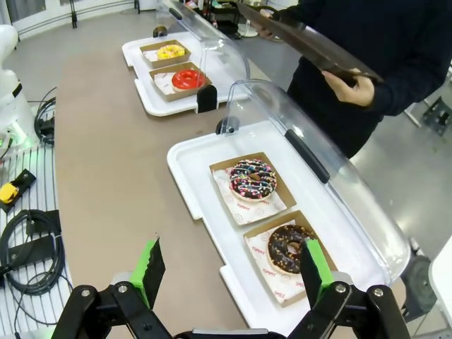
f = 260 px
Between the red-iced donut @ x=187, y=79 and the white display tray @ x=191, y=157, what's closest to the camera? It looks like the white display tray is nearer.
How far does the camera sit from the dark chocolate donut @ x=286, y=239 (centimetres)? Depth: 43.5 cm.
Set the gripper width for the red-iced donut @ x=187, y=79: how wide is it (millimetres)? 93 mm or so.
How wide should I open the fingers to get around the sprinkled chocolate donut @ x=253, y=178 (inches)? 3.5 in, roughly.
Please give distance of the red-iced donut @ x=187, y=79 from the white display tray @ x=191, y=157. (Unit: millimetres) That's roughly 265 mm.
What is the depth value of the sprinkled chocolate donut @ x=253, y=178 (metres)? Roughly 0.502 m.
